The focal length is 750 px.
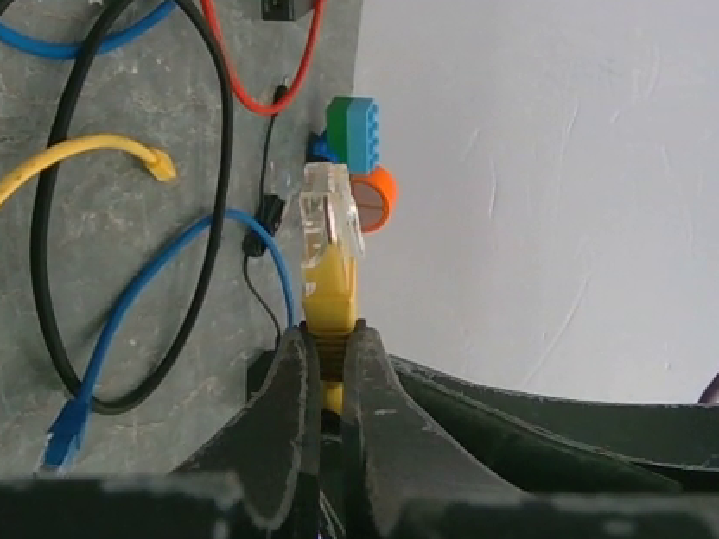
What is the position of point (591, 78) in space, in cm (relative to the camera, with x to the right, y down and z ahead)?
(25.6, -21.1, 82.5)

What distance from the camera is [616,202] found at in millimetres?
817

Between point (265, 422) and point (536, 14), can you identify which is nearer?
point (265, 422)

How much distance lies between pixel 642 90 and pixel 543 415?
721mm

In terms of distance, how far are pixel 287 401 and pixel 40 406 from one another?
0.890 ft

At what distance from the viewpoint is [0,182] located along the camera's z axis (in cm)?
26.5

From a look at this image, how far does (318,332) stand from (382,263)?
72.1 centimetres

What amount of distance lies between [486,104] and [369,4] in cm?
18.3

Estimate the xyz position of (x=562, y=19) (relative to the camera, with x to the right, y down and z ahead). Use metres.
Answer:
(0.226, -0.280, 0.833)

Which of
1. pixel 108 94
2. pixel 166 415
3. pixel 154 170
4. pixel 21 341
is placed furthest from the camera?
pixel 166 415

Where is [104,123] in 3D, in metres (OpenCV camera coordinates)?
(-0.124, -0.071, 0.358)

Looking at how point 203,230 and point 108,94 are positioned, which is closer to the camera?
point 108,94

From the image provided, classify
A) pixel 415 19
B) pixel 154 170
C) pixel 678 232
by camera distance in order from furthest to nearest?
1. pixel 415 19
2. pixel 678 232
3. pixel 154 170

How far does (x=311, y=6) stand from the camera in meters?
0.57

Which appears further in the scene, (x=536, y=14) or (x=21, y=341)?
(x=536, y=14)

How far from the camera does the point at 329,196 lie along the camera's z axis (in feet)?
0.43

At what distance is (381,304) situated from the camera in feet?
2.81

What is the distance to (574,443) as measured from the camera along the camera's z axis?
0.592 feet

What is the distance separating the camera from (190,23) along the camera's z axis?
0.43 meters

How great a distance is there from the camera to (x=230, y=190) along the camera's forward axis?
0.52 metres

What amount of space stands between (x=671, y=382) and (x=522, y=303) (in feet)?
0.58

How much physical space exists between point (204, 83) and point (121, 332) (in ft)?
0.55

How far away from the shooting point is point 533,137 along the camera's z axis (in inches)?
32.87
